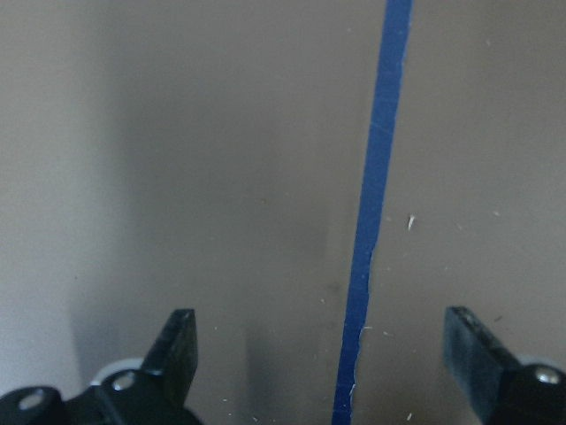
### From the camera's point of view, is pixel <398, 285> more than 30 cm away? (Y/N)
N

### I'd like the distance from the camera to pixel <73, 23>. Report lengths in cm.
15.5

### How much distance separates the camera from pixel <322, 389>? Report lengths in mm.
203

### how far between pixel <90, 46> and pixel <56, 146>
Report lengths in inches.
1.7

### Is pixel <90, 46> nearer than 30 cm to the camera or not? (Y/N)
Y

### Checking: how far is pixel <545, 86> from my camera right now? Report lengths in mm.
157

